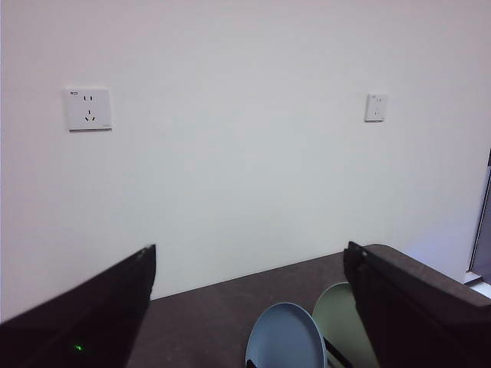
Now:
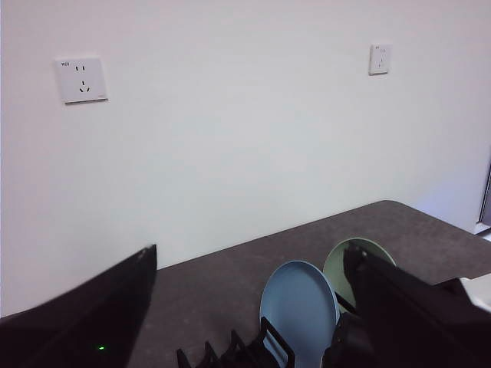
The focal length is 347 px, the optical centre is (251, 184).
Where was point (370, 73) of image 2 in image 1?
[366, 120]
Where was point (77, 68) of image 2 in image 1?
[84, 98]
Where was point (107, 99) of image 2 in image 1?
[111, 128]
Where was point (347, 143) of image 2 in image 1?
[341, 186]
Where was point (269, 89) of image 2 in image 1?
[269, 129]
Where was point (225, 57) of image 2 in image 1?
[229, 97]
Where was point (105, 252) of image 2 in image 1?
hidden
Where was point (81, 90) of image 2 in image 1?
[87, 118]
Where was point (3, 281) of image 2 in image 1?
out of view
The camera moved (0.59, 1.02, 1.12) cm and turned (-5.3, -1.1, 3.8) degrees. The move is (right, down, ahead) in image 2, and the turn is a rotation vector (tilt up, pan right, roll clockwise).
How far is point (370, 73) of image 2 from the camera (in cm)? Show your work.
Same point in image 1: (366, 120)
Lens distortion: small
Corrected for the turn = (366, 120) rotated by (5.3, 1.1, -3.8) degrees = (370, 78)
Shift in y = 78 - 73 = 5 px, too small to triangulate
Depth: about 110.4 cm
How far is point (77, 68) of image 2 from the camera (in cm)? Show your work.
Same point in image 1: (84, 98)
Lens distortion: small
Corrected for the turn = (84, 98) rotated by (5.3, 1.1, -3.8) degrees = (81, 75)
Shift in y = 75 - 68 = 7 px, too small to triangulate
Depth: about 73.1 cm
